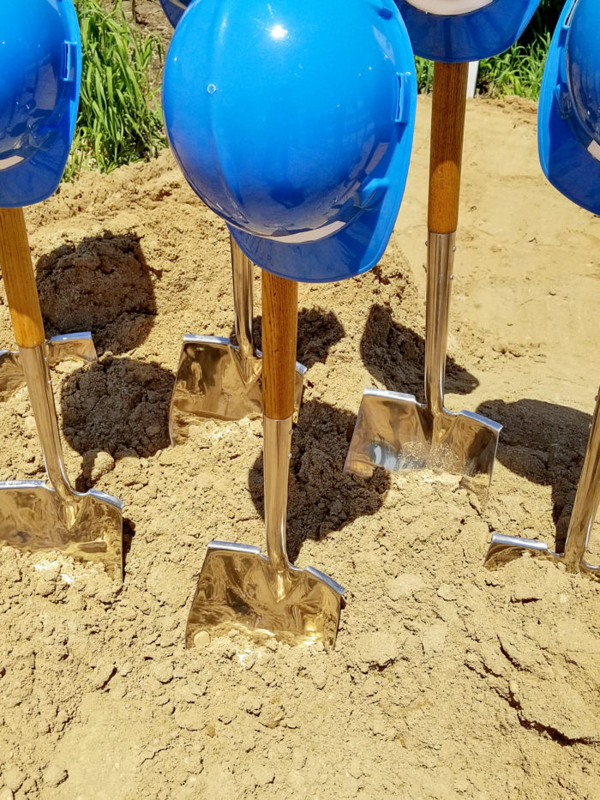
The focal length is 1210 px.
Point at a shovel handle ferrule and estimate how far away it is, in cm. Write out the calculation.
Pixel: (437, 315)
Opposite edges: (434, 415), (441, 233)
Size in pixels = sqrt((441 - 434)**2 + (415 - 233)**2) = 182 px
Real size ~ 26.1 cm
Distance from the camera = focal length * real size / size in pixels = 1210 * 26.1 / 182 = 173.5 cm
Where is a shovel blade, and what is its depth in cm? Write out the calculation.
Pixel: (261, 598)
Opposite edges: (197, 585), (339, 612)
Size in pixels = sqrt((339 - 197)**2 + (612 - 585)**2) = 145 px
Real size ~ 19.2 cm
Distance from the camera = focal length * real size / size in pixels = 1210 * 19.2 / 145 = 160.2 cm
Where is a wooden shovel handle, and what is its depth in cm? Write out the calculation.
Pixel: (447, 146)
Opposite edges: (441, 231), (452, 65)
Size in pixels = sqrt((452 - 441)**2 + (231 - 65)**2) = 166 px
Real size ~ 22.2 cm
Distance from the camera = focal length * real size / size in pixels = 1210 * 22.2 / 166 = 161.8 cm
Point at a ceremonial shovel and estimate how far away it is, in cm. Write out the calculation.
Pixel: (402, 412)
Opposite edges: (423, 467), (453, 66)
Size in pixels = sqrt((453 - 423)**2 + (467 - 66)**2) = 402 px
Real size ~ 58.7 cm
Distance from the camera = focal length * real size / size in pixels = 1210 * 58.7 / 402 = 176.7 cm
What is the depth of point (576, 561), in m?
1.625
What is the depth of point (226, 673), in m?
1.577
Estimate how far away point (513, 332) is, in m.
2.113
